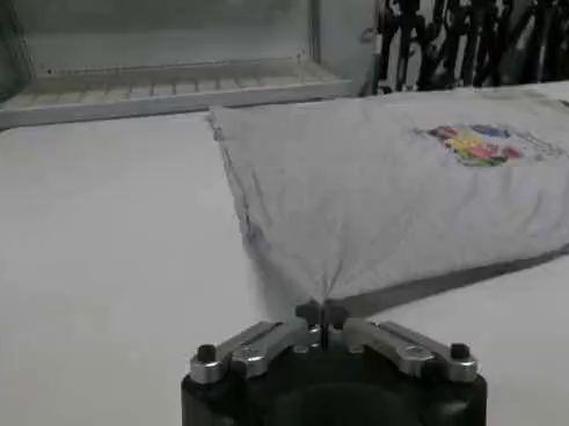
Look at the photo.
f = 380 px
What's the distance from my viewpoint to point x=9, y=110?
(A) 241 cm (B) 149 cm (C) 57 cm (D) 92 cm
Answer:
(D) 92 cm
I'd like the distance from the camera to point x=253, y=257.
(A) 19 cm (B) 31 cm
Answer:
(B) 31 cm
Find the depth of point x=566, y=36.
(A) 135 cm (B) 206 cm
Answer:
(A) 135 cm
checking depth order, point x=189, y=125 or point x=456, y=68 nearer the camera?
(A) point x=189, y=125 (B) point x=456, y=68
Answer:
(A) point x=189, y=125
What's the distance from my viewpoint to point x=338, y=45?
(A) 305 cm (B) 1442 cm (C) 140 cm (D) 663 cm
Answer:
(C) 140 cm
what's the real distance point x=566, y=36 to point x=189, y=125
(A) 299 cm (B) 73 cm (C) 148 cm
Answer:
(C) 148 cm
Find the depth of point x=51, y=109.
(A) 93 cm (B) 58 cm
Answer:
(A) 93 cm
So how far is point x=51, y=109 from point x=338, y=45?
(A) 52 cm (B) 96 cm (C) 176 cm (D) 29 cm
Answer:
(B) 96 cm
